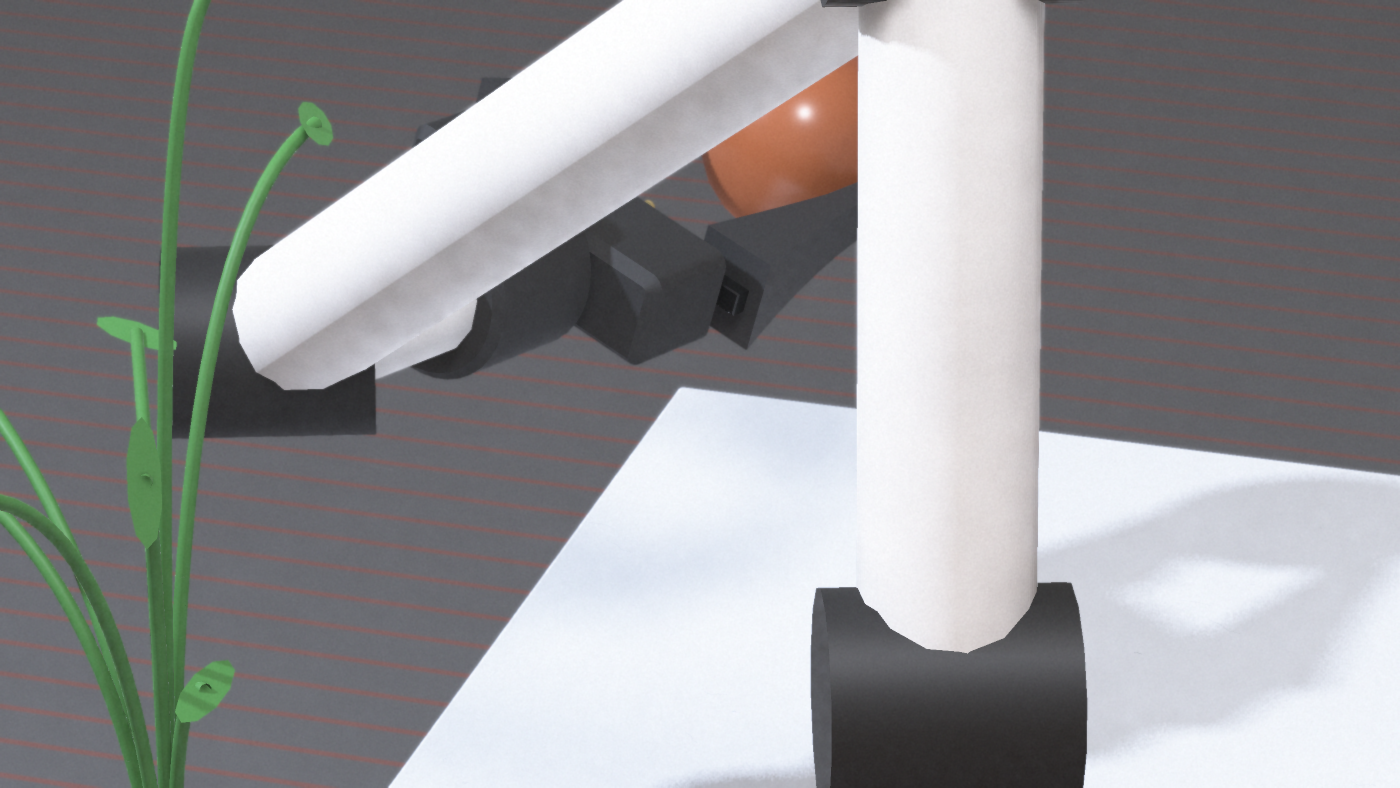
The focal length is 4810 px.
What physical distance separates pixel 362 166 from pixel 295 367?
102.41 inches

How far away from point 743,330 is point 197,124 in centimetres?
259.2

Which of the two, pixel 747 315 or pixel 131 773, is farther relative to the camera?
pixel 747 315

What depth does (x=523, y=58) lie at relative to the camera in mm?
4279

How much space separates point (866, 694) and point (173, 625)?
0.194 metres

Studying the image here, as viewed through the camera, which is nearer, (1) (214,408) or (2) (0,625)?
(1) (214,408)

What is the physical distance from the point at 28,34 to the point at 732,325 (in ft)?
9.291

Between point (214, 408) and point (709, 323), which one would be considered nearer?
point (214, 408)

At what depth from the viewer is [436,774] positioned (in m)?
1.597

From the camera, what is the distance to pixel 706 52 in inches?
49.11

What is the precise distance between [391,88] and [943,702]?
9.949 ft

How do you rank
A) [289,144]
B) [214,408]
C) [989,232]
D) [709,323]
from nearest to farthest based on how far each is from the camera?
[989,232] → [289,144] → [214,408] → [709,323]

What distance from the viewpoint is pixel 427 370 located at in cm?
154.2

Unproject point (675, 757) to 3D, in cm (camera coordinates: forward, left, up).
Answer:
(160.9, 0.8, -12.2)

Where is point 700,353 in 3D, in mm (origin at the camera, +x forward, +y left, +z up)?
(3678, 0, 31)

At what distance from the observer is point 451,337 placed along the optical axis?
151.8cm

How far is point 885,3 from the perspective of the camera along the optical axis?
46.58 inches

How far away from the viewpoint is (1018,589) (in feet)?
4.003

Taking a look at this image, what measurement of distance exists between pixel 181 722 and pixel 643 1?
0.738 ft

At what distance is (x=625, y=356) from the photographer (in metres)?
1.550

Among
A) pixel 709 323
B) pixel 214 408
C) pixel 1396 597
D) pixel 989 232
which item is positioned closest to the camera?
pixel 989 232

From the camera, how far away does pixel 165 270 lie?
4.027ft

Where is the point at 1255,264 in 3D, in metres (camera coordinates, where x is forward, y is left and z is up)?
(3.850, -0.445, 0.104)
